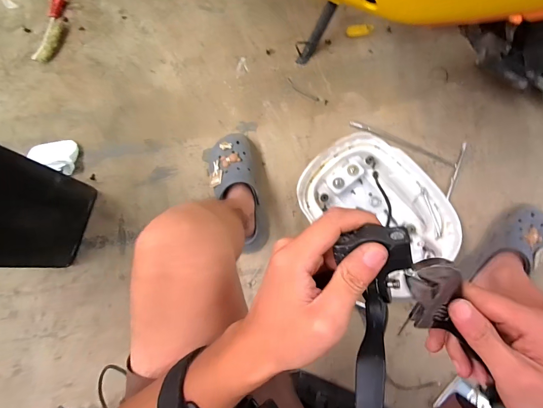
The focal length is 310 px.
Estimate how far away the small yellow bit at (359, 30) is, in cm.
84.7
